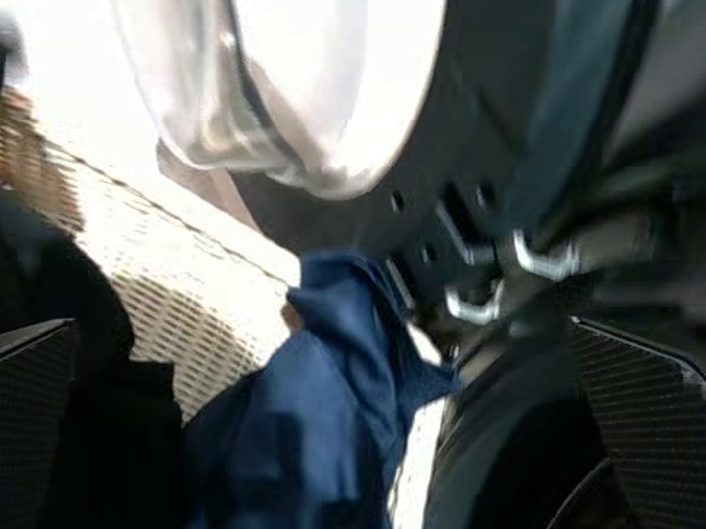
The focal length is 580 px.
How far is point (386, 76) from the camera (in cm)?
19.7
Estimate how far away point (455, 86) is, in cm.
17.7
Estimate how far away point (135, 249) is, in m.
0.310
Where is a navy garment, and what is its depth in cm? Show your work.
Position in the image: (293, 458)
Edges: (190, 424), (386, 511)
Size in pixels = √((386 − 190)² + (511 − 424)²) = 214 px
True size ≈ 10.4 cm
Depth = focal length × true size ÷ size in pixels = 580 × 10.4 ÷ 214 = 28.2 cm
